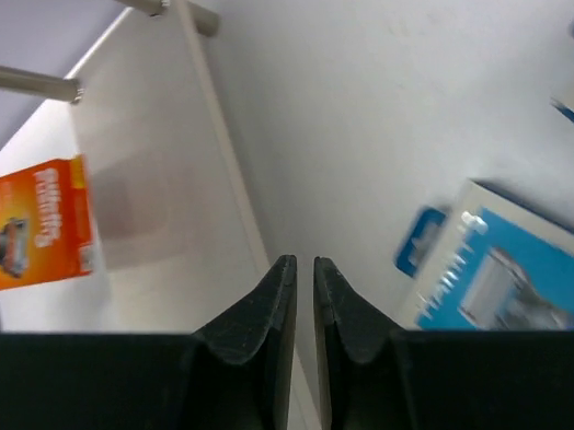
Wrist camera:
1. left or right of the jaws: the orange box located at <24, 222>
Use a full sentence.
To bring the tool in line with the orange box located at <24, 222>, nudge it left.
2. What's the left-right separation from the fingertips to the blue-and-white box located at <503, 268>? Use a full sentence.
Taken left-right from the claw, the blue-and-white box located at <503, 268> is located 4.6in right.
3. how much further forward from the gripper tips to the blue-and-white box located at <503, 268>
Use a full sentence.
Projected onto the approach axis, the distance from the fingertips to the blue-and-white box located at <503, 268> comes to 2.0in.
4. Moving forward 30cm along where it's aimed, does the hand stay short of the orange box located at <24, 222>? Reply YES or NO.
NO.
